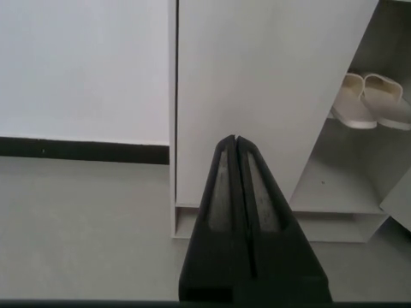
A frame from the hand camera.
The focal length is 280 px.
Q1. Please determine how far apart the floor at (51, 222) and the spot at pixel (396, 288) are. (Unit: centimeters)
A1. Roughly 97.6 centimeters.

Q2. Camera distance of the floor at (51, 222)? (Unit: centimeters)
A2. Roughly 79.1 centimeters.

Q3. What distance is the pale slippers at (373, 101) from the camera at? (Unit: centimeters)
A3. Roughly 62.8 centimeters.

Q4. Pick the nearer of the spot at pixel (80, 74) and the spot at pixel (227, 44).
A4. The spot at pixel (227, 44).

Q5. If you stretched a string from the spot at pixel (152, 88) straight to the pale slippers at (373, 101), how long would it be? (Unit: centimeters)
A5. Roughly 57.3 centimeters.

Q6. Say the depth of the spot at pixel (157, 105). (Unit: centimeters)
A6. Roughly 84.4 centimeters.

